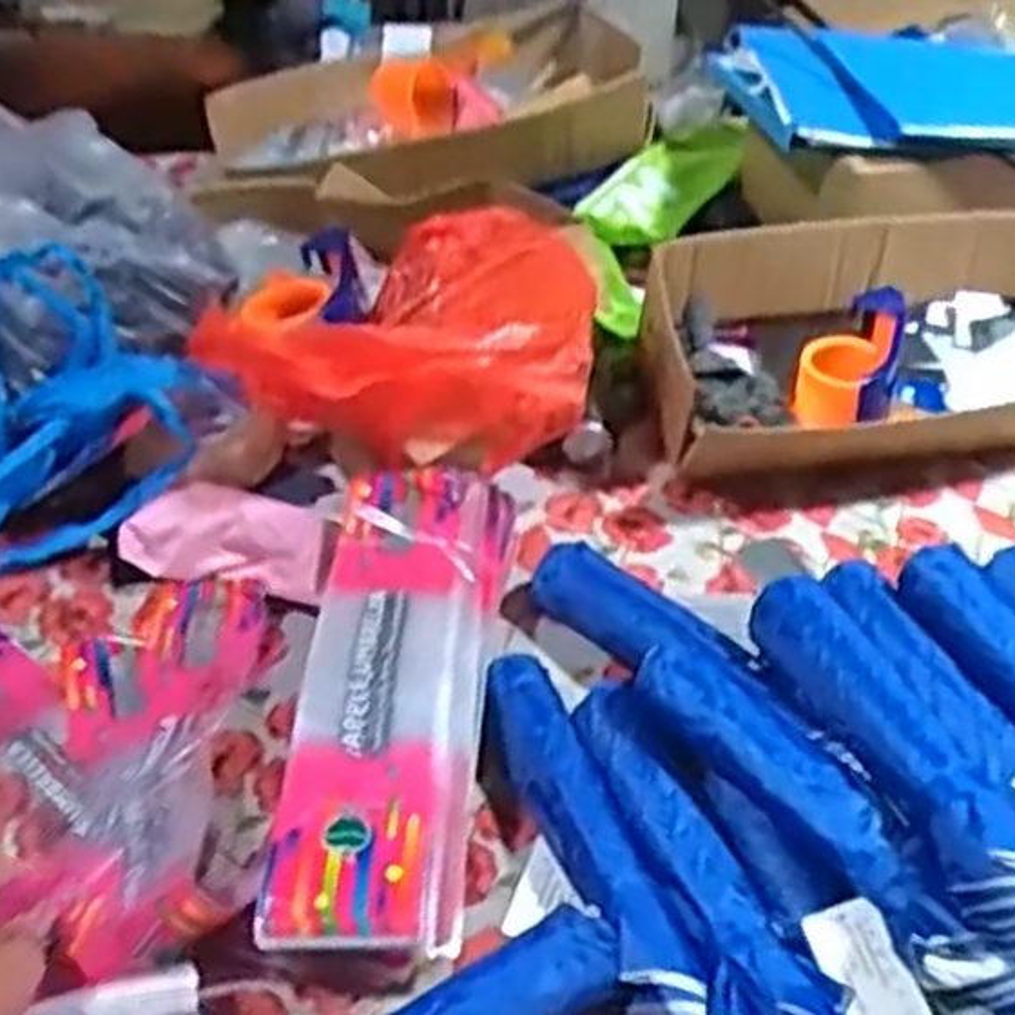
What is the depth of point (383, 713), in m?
0.699
